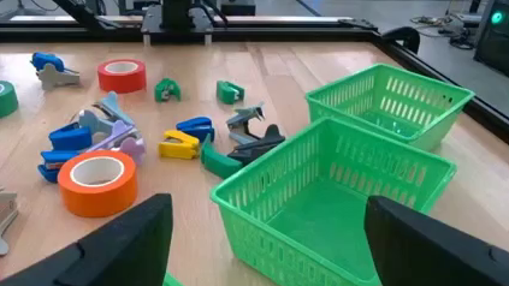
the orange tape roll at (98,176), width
5.8 centimeters.

